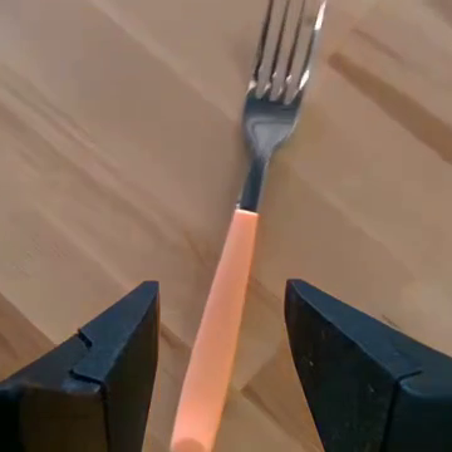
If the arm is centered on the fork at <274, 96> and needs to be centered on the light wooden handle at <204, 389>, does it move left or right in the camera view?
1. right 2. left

2

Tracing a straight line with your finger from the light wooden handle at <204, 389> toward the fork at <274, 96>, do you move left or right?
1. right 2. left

1

